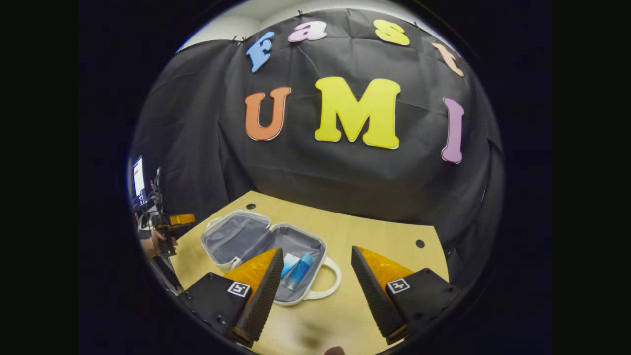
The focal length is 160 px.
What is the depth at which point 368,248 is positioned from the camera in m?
0.510

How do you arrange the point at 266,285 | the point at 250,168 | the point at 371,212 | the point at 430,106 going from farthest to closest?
1. the point at 250,168
2. the point at 371,212
3. the point at 430,106
4. the point at 266,285

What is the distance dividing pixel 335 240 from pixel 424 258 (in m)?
0.379

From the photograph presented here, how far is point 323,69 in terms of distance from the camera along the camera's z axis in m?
0.546

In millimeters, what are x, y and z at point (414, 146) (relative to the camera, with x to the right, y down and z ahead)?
(397, -157, 527)

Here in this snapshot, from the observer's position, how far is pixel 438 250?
1.447 ft

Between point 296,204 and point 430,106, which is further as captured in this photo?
point 296,204

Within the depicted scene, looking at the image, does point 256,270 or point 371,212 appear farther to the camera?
point 371,212

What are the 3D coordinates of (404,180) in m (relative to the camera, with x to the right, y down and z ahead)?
(0.374, 0.000, 0.592)

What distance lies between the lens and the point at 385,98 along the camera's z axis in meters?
0.501

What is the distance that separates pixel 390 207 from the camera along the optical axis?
0.661 m

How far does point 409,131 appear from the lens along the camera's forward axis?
1.697 ft

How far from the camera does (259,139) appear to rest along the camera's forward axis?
0.812 m

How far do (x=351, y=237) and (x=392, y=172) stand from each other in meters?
0.344

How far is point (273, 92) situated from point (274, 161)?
44.1 centimetres

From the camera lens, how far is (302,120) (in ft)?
2.233

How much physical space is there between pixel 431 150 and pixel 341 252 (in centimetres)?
57.8
